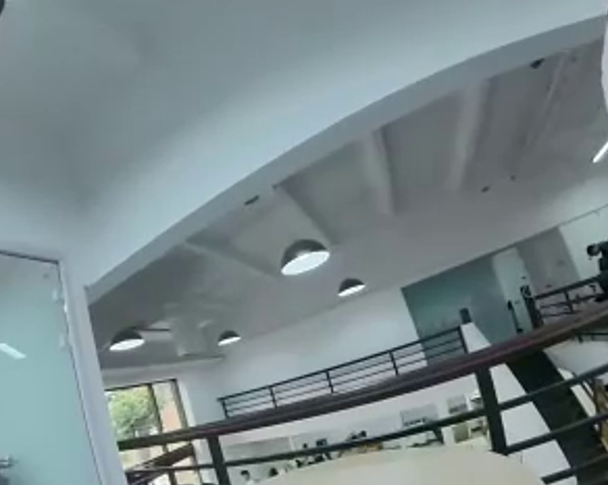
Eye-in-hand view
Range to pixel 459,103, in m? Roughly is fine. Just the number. 4.17
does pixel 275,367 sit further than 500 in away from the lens No.
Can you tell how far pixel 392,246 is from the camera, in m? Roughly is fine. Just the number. 6.83
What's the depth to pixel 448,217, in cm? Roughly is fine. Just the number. 672
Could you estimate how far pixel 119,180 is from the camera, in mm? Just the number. 2018
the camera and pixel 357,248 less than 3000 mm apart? No.
